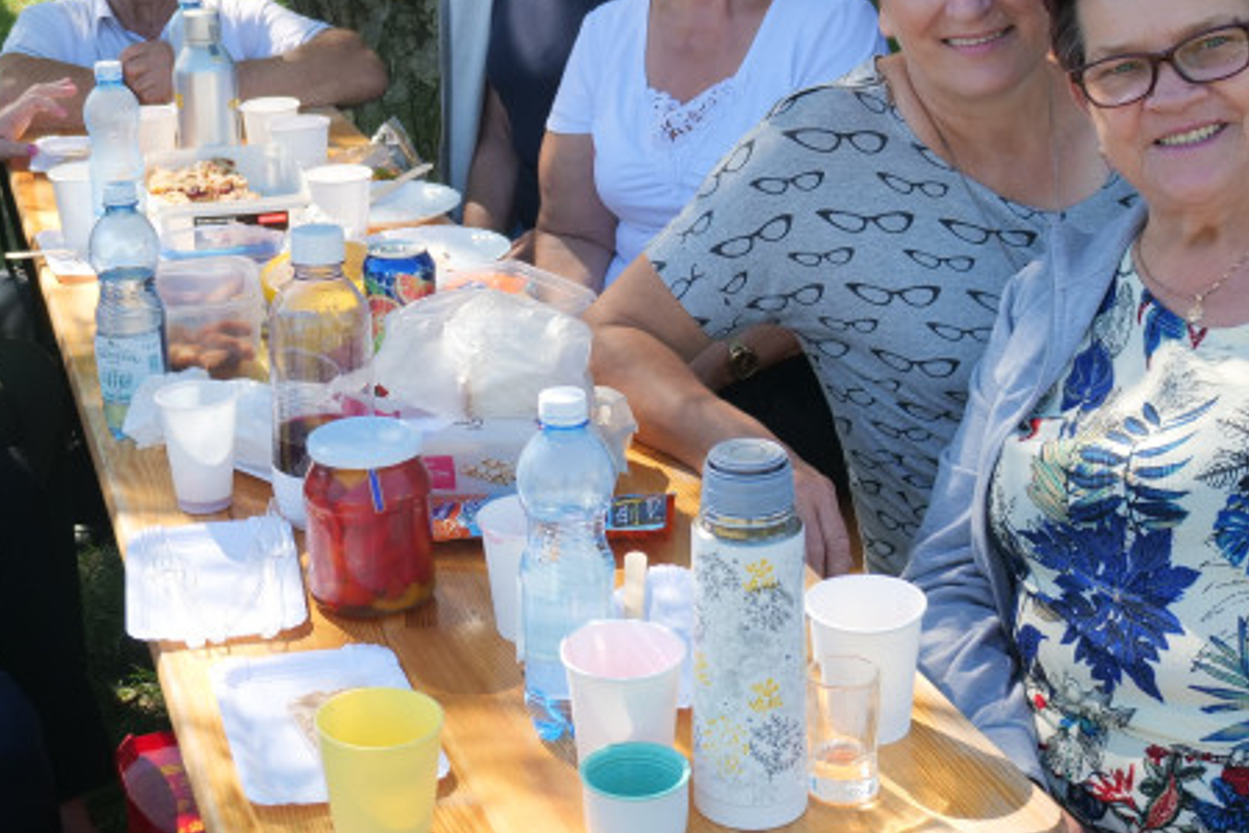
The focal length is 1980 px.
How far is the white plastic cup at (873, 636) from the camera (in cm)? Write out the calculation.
Edges: (879, 574), (879, 743)
Actual size ≈ 16.9 cm
Size in the image = 743 − 574 = 169 px
Depth = focal length × actual size / size in the image = 1980 × 16.9 / 169 = 198.0 cm
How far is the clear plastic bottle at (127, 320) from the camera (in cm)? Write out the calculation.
Edges: (106, 187), (122, 427)
Actual size ≈ 35.0 cm
Size in the image = √((122 − 106)² + (427 − 187)²) = 241 px
Depth = focal length × actual size / size in the image = 1980 × 35.0 / 241 = 287.6 cm
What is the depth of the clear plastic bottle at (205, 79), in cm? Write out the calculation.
Edges: (199, 5), (210, 154)
Actual size ≈ 31.0 cm
Size in the image = √((210 − 199)² + (154 − 5)²) = 149 px
Depth = focal length × actual size / size in the image = 1980 × 31.0 / 149 = 411.9 cm
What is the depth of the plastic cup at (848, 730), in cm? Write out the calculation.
Edges: (843, 655), (843, 806)
Actual size ≈ 15.0 cm
Size in the image = 806 − 655 = 151 px
Depth = focal length × actual size / size in the image = 1980 × 15.0 / 151 = 196.7 cm
